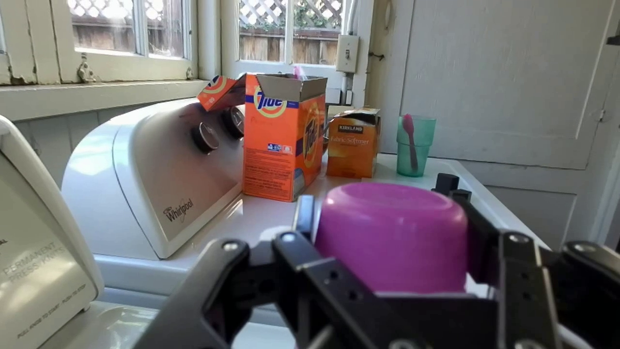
The segment joining the spot at (565, 301) and the pink utensil located at (411, 138) has a length of 29.6 inches.
The segment joining the spot at (372, 64) and the spot at (559, 309) has a length of 46.3 inches.
The segment joining the spot at (326, 181) and the spot at (383, 51) has a length of 24.8 inches.
The segment joining the spot at (577, 164) and the spot at (416, 87) has a length of 23.6 inches.
The pink utensil located at (411, 138) lies at roughly 33.1 inches from the camera.
The spot at (326, 181) sits 30.6 inches from the camera.
